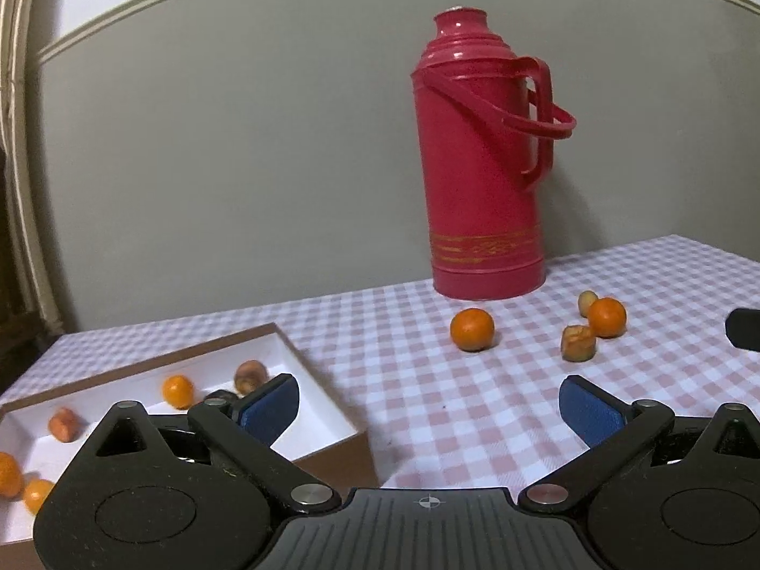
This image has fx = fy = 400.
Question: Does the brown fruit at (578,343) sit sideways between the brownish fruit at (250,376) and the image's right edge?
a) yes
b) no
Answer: a

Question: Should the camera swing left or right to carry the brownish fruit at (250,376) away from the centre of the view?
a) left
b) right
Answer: b

